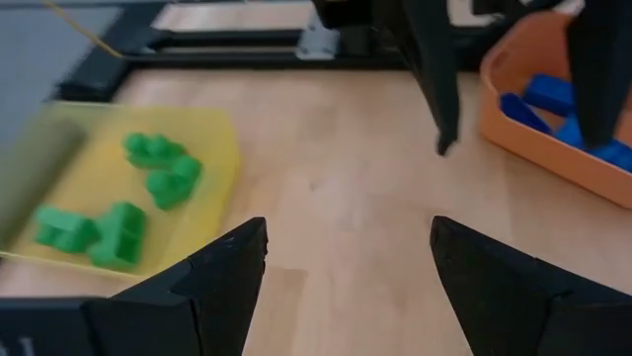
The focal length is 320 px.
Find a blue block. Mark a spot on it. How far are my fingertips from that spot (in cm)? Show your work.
Where the fingertips would meet: pixel (348, 237), depth ≈ 11.0 cm
Blue block: pixel (549, 90), depth ≈ 33.6 cm
Forward = object depth - fingertip depth = 33.6 - 11.0 = 22.6 cm
Right of the fingertips ≈ 23.5 cm
Down from the fingertips ≈ -11.6 cm
Straight-line distance = √(forward² + right² + down²) = √(22.6² + 23.5² + (-11.6)²) = 34.6 cm
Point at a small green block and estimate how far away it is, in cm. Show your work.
Position in the image: (66, 232)
Opposite edges: (60, 249), (70, 213)
Apparent span = √((70 - 60)² + (249 - 213)²) = 37 px
Actual span ≈ 3.7 cm
Distance = focal length · actual span / apparent span = 320 · 3.7 / 37 = 32.0 cm
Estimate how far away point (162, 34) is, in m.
0.517
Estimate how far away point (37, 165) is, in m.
0.380
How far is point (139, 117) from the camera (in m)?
0.368
